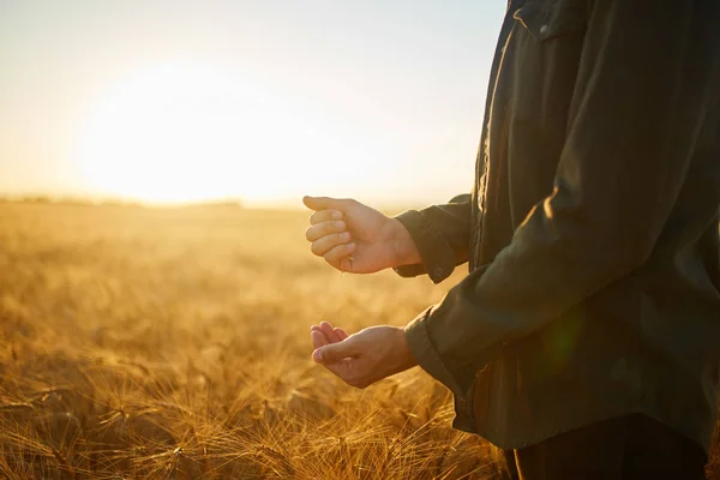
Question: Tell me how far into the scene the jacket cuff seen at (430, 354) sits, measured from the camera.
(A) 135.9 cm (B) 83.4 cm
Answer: (B)

